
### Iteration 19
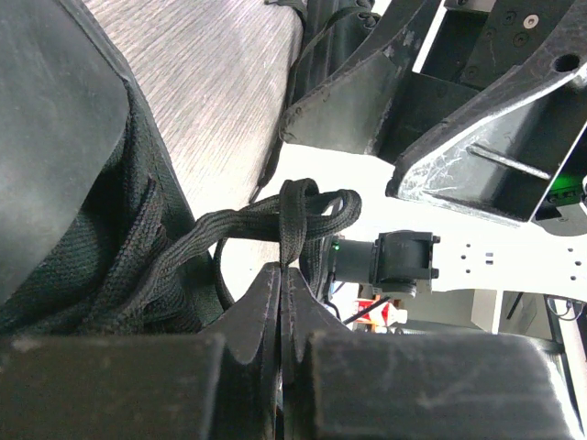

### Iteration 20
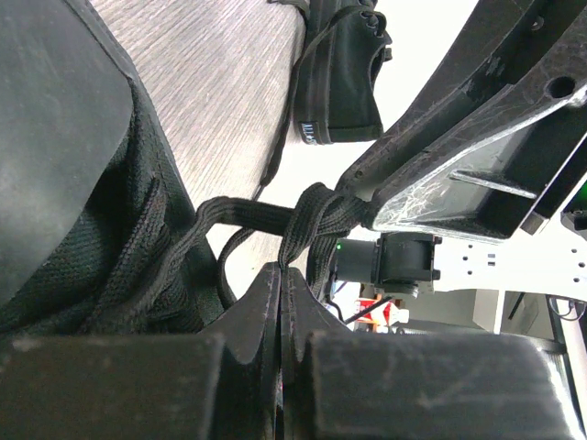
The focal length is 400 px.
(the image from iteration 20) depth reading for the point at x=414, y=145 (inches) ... 5.8
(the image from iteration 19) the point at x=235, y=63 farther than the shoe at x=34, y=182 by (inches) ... 6.7
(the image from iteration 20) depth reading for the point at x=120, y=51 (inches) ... 3.3
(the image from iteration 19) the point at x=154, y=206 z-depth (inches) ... 3.6
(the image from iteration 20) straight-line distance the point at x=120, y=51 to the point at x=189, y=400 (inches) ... 3.1
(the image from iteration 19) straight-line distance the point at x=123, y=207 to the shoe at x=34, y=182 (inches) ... 1.0
